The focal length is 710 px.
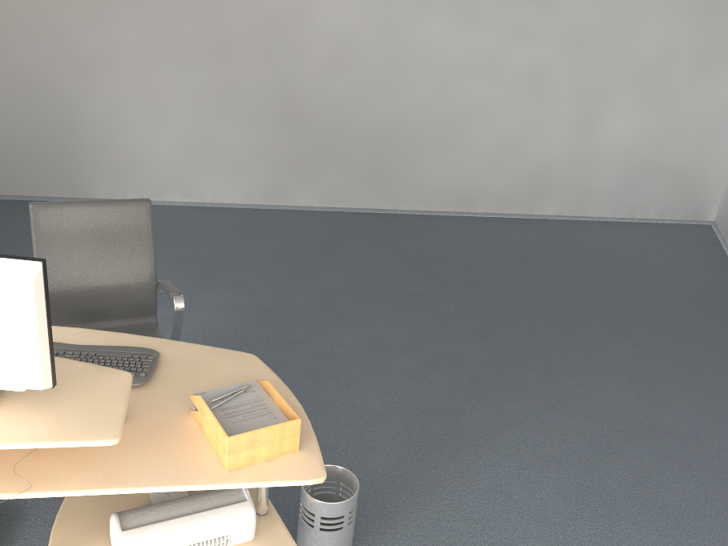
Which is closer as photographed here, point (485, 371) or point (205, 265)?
point (485, 371)

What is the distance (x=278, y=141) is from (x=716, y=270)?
12.9ft

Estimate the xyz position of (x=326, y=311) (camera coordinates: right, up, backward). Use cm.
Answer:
(-24, -25, -462)

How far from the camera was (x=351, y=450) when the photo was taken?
3.31 m

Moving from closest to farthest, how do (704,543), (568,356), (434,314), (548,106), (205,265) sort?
(704,543), (568,356), (434,314), (205,265), (548,106)

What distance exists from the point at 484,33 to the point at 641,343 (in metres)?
3.04

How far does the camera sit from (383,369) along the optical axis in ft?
13.2

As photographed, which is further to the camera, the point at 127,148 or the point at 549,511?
the point at 127,148

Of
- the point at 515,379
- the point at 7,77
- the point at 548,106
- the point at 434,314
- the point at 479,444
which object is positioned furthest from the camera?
the point at 548,106

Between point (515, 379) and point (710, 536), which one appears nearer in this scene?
point (710, 536)

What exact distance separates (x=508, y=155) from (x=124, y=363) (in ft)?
16.3

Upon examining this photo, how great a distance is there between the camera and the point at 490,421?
12.0 ft

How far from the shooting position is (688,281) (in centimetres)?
577

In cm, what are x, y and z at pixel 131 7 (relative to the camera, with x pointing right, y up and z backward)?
(-181, 207, -557)

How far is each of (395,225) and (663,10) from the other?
3.07m

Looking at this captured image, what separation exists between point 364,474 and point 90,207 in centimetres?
165

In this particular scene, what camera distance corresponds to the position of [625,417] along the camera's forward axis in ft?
12.5

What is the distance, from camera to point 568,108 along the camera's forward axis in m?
6.57

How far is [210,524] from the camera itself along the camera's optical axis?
2236 mm

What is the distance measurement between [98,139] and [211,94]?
1002 mm

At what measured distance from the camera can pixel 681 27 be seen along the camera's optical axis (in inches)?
254

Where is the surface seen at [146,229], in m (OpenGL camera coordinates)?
(-0.95, 0.19, -3.10)

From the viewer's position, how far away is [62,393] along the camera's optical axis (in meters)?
1.99
